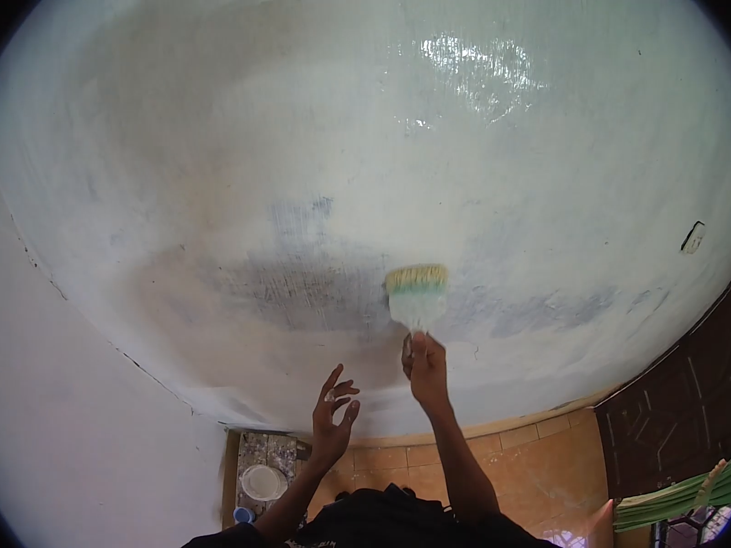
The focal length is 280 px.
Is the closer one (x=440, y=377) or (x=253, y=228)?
(x=253, y=228)

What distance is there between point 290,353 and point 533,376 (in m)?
0.665

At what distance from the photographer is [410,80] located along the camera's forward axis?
17.8 centimetres

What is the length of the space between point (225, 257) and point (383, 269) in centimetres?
19.1

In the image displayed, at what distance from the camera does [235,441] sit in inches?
41.18

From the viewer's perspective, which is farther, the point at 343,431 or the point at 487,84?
the point at 343,431

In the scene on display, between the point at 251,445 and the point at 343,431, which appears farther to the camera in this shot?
the point at 251,445

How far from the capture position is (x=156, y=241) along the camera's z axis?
10.81 inches

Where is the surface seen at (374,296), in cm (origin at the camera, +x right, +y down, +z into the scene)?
(1.2, 3.0, 37.0)

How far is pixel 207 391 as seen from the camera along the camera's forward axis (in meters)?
0.675

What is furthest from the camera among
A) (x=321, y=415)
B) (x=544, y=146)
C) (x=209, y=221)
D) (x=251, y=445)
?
(x=251, y=445)

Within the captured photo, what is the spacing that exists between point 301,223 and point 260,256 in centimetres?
7.1

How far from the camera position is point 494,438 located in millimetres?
1354

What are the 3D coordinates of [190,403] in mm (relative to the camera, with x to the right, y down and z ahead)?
(-612, 444, 763)

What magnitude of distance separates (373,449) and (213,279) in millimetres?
1412

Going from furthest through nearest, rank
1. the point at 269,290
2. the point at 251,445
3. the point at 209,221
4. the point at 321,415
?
1. the point at 251,445
2. the point at 321,415
3. the point at 269,290
4. the point at 209,221

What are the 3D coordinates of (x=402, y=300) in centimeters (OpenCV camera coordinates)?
(4.7, 3.4, 34.9)

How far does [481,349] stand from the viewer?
0.506 m

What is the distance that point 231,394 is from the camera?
0.693m

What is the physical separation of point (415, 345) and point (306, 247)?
0.194m

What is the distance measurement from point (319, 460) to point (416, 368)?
21.3cm

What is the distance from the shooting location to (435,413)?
36.9 centimetres

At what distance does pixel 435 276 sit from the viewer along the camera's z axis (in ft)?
1.084
